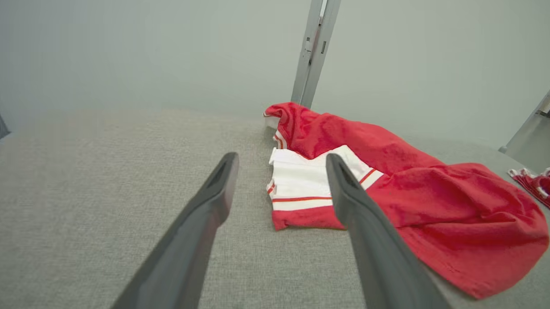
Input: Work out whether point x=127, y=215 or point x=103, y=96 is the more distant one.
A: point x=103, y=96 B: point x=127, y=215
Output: A
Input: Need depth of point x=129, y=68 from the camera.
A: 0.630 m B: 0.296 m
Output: A
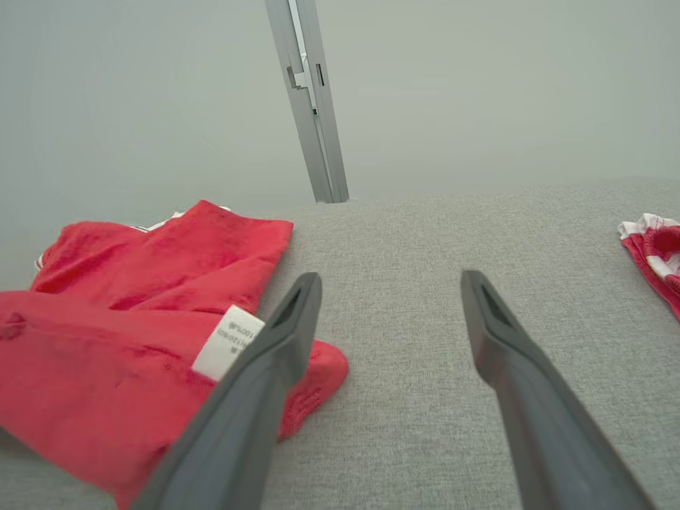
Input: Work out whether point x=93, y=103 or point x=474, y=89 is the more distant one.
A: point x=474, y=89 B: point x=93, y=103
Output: B
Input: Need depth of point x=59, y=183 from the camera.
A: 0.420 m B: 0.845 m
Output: B
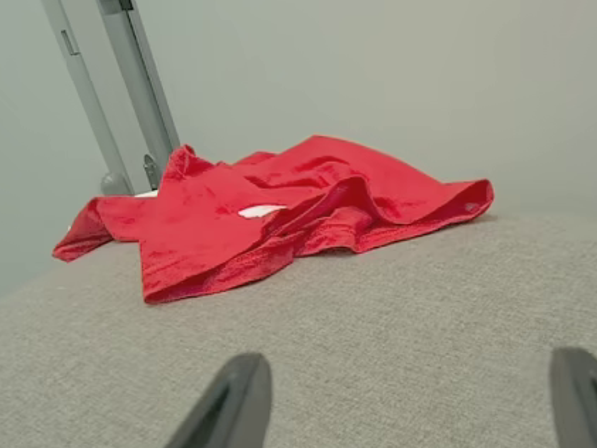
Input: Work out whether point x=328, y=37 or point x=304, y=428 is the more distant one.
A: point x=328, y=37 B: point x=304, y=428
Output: A
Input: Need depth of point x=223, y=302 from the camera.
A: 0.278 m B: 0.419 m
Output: B
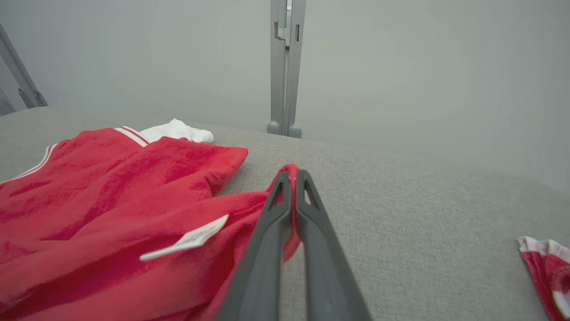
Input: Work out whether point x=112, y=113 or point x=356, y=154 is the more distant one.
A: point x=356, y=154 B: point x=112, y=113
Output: B
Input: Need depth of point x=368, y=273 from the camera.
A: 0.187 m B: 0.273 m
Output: A
